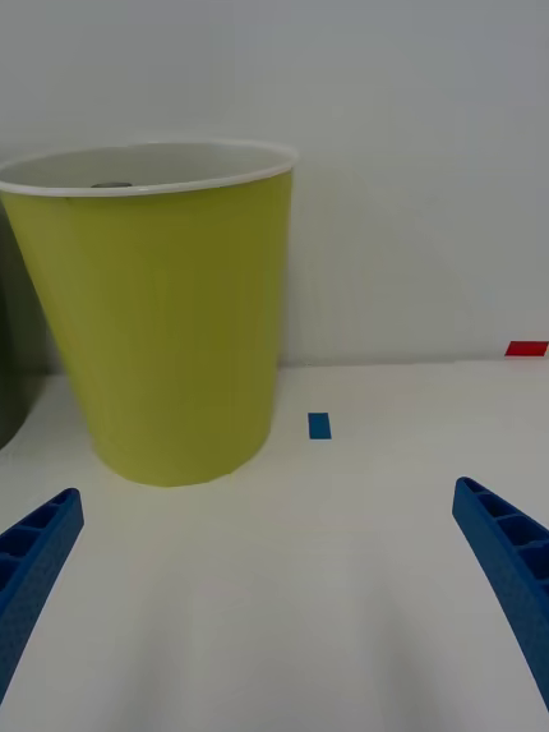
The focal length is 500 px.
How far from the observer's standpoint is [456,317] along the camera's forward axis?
0.530 m

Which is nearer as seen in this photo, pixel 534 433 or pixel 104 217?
pixel 104 217

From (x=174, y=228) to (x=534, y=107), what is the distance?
34.3cm

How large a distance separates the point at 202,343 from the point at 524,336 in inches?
15.35

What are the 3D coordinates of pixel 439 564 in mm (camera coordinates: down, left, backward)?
(130, -109, -332)

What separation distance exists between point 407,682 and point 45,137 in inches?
18.07

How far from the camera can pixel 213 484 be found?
1.301ft

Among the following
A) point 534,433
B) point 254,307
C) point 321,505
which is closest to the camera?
point 254,307

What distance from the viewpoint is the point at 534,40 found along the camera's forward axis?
0.388m

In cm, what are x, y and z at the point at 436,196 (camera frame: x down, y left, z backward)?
(-15.6, -14.8, -45.4)

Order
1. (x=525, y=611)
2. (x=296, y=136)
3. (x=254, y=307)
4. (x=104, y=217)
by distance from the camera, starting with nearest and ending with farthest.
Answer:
(x=525, y=611) < (x=104, y=217) < (x=254, y=307) < (x=296, y=136)

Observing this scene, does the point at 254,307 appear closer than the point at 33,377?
Yes

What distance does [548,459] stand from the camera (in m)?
0.418

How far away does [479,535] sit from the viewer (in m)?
0.134

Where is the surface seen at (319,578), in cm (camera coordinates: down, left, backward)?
(13.6, -2.9, -32.5)

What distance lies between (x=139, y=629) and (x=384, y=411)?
28.0 centimetres

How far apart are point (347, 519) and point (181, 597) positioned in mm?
127

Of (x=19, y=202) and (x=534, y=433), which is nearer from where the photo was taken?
(x=19, y=202)

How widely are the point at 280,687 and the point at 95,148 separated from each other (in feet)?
1.244

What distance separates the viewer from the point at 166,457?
37.5cm

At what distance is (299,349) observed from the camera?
54.0 centimetres

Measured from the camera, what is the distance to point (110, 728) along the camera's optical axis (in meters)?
0.252

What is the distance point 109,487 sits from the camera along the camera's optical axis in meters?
0.395
